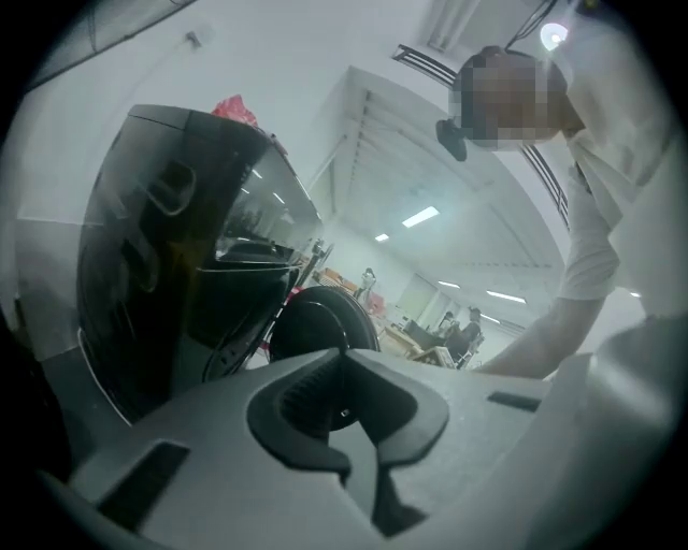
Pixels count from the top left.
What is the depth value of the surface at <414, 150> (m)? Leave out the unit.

1.88

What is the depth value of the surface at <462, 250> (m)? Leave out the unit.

3.49

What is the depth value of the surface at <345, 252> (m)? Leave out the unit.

6.47

